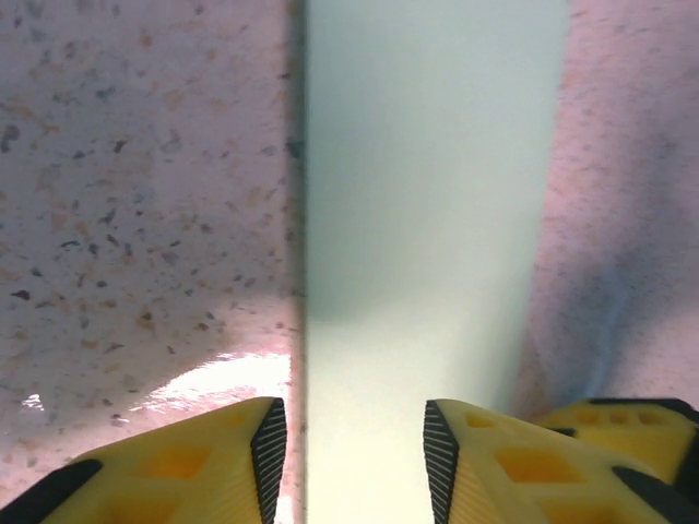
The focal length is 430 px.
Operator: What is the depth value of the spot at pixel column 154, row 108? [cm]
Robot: 8.5 cm
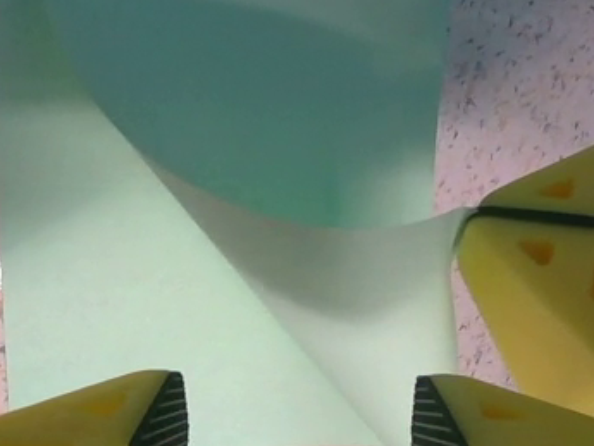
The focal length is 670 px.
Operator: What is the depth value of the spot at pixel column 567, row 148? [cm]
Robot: 21.9 cm
